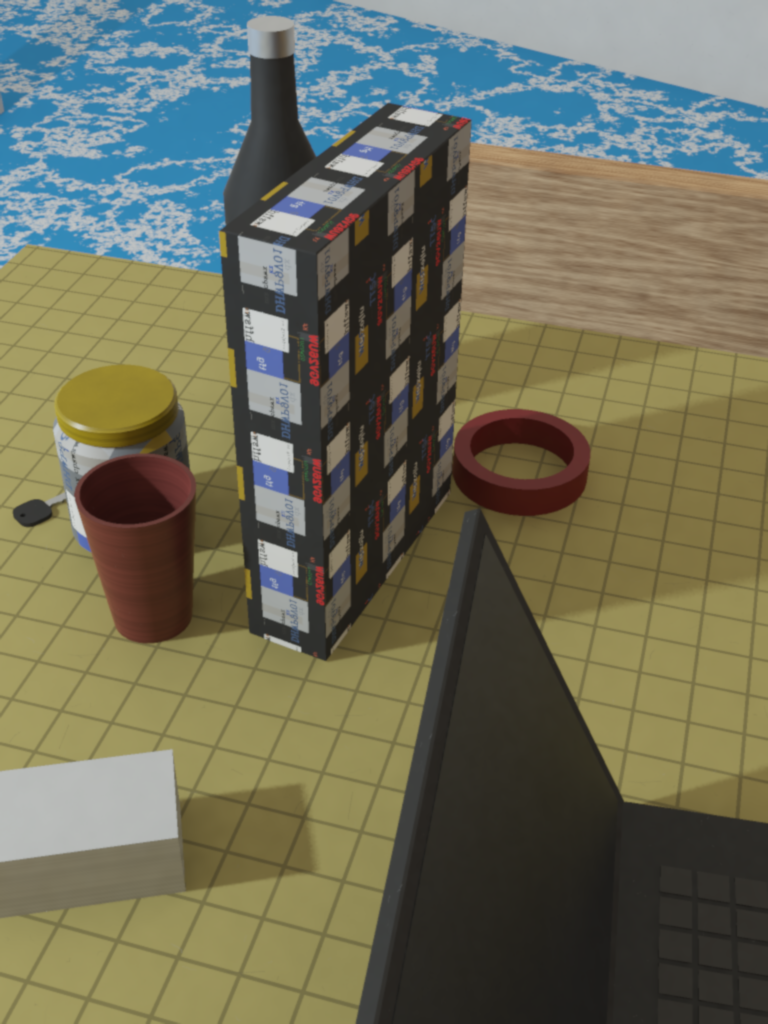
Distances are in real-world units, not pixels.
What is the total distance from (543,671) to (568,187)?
150.5 cm

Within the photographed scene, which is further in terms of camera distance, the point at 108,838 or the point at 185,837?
the point at 185,837

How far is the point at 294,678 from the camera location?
2.545 feet

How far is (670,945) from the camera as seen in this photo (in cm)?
62.2

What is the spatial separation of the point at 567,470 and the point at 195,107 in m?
2.526

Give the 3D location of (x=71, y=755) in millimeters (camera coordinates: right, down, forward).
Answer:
(-179, 140, 727)

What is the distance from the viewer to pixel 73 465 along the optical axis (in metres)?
0.811

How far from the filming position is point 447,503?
2.989 ft

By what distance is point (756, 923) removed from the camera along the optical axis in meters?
0.632

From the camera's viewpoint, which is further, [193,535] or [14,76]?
[14,76]

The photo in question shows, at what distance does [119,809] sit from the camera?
2.104 feet

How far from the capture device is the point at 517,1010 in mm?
490

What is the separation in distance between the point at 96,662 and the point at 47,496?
17.7cm

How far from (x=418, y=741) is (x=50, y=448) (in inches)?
22.17

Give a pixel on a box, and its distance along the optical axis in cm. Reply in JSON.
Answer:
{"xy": [345, 367], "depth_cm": 68.1}

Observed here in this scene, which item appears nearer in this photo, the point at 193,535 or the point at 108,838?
the point at 108,838

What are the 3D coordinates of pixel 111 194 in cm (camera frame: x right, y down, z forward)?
(-59.5, -69.3, 276.3)

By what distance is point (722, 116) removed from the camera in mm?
3151
